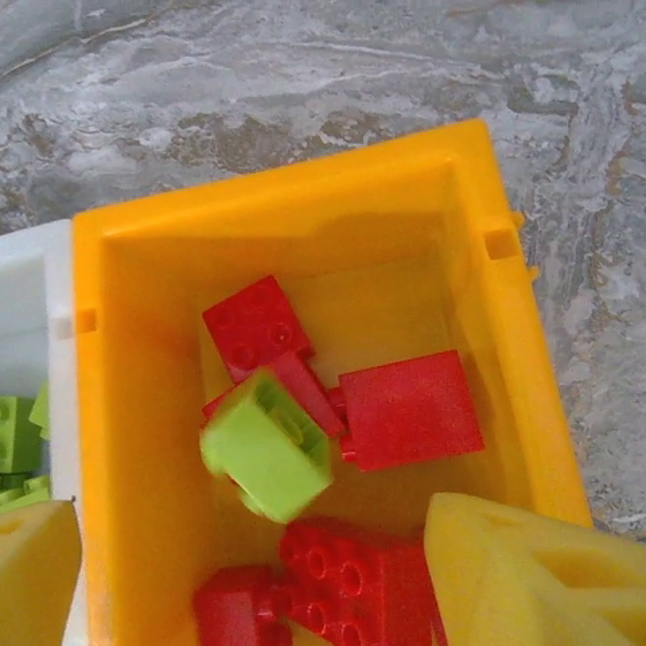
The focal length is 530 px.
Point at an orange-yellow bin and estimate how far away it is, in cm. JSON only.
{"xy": [272, 202], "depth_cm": 14.7}
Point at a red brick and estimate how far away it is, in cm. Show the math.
Location: (411, 408)
Edge pixels: (348, 424), (471, 399)
Size in the image = √((471 − 348)² + (424 − 399)²) = 126 px
True size ≈ 3.8 cm
Depth = focal length × true size / size in the image = 530 × 3.8 / 126 = 16.0 cm
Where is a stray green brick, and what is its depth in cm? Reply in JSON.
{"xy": [269, 447], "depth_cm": 14.4}
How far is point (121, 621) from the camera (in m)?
0.133
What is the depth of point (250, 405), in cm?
14.6
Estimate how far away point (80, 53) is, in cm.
27.5
